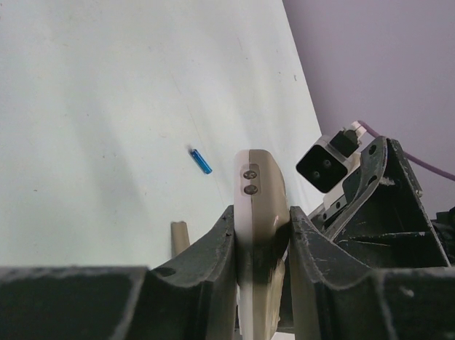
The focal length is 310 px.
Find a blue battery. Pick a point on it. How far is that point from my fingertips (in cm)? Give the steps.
Where the fingertips would meet: pixel (266, 213), depth ≈ 14.9 cm
Blue battery: pixel (200, 161), depth ≈ 47.0 cm
Forward = object depth − fingertip depth = 47.0 − 14.9 = 32.1 cm
Right of the fingertips ≈ -10.3 cm
Down from the fingertips ≈ -3.7 cm
Straight-line distance = √(forward² + right² + down²) = √(32.1² + (-10.3)² + (-3.7)²) = 33.9 cm
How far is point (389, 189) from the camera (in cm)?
19.9
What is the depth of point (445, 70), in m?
0.70
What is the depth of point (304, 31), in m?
0.84
